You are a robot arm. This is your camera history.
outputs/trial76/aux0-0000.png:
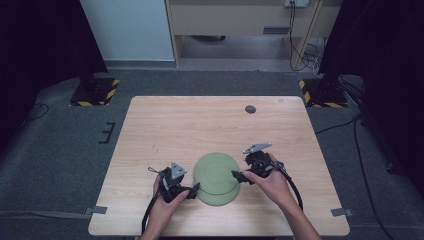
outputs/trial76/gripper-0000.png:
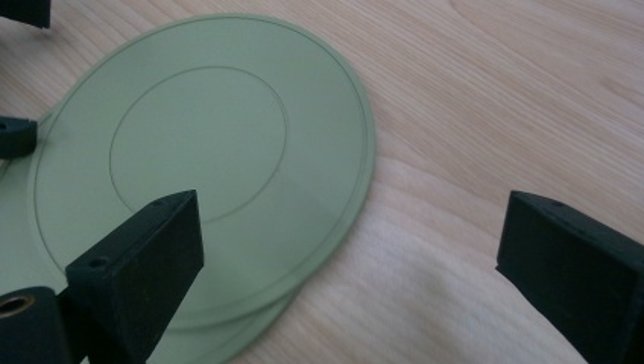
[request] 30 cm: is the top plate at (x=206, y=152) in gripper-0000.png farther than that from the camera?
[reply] no
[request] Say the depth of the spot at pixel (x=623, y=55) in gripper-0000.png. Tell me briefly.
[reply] Depth: 17.2 cm.
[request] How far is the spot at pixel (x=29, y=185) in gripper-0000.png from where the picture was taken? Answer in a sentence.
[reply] The spot at pixel (x=29, y=185) in gripper-0000.png sits about 15.0 cm away.
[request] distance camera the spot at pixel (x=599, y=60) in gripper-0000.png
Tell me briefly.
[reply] Looks like 17.2 cm.
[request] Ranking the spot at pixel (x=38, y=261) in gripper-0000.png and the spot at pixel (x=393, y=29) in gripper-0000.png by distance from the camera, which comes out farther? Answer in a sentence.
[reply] It's the spot at pixel (x=393, y=29) in gripper-0000.png.
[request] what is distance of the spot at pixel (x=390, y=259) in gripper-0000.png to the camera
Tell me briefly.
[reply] Somewhere near 14.1 cm.
